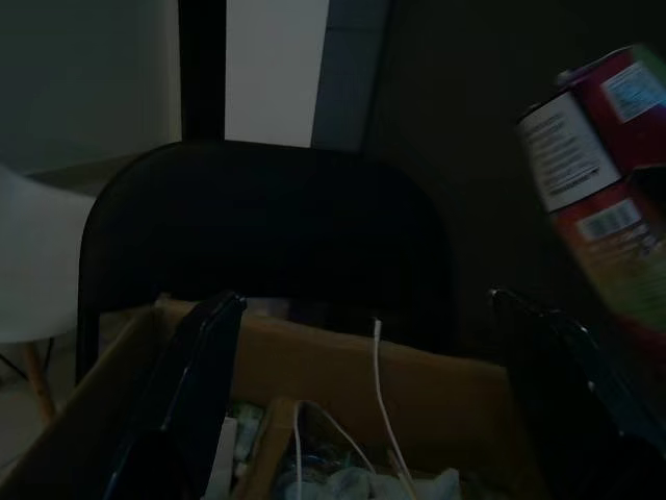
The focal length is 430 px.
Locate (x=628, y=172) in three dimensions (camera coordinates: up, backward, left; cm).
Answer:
(2.9, -16.3, -11.1)

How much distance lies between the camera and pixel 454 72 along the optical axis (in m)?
0.512

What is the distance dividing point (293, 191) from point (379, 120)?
0.197 meters

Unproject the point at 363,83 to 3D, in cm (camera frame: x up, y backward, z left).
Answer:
(21.6, -55.4, -3.3)

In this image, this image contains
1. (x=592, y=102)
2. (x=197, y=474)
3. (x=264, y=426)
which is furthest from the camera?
(x=264, y=426)

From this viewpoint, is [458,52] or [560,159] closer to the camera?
[560,159]

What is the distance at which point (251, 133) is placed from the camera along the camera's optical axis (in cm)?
55.1

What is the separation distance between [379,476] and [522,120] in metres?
0.356

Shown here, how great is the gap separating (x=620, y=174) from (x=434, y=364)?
0.978 feet

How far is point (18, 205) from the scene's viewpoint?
2.719 ft

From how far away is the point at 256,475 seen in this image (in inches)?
15.22

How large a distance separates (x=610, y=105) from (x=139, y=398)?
0.182m

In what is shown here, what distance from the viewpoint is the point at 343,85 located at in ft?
1.703

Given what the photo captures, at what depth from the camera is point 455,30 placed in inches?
19.51

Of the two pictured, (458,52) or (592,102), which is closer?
(592,102)

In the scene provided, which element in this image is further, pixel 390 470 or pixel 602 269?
pixel 390 470

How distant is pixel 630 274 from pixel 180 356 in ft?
0.575

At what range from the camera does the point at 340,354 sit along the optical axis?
1.417 feet

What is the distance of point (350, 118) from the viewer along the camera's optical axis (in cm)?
56.1

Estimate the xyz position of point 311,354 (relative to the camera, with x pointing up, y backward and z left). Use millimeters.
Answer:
(-109, -436, 28)

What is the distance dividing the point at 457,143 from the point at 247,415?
407mm

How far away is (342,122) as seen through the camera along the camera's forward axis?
0.551 meters

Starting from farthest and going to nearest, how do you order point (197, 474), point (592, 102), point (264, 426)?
1. point (264, 426)
2. point (592, 102)
3. point (197, 474)
